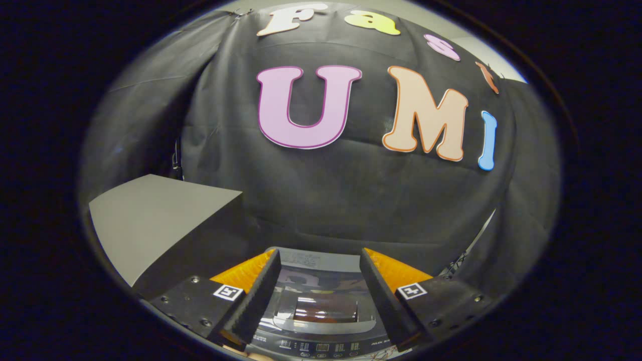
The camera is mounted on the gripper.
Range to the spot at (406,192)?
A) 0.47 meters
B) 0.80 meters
A)
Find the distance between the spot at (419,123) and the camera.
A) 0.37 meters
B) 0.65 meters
A)
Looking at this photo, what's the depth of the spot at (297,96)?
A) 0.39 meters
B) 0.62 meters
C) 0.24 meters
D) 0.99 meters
A)
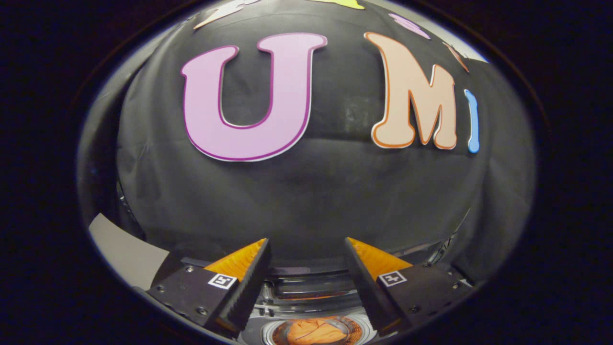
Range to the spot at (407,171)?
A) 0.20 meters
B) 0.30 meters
B)
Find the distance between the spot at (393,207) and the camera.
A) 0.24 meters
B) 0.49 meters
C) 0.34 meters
C)
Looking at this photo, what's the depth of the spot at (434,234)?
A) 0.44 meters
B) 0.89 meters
A)
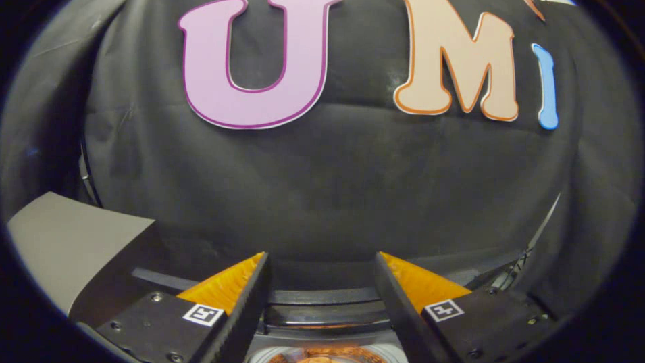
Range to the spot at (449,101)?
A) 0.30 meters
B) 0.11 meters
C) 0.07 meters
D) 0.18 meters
A)
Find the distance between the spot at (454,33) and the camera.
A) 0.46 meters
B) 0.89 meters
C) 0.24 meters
C)
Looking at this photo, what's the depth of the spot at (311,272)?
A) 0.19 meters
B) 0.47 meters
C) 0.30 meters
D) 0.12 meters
B)
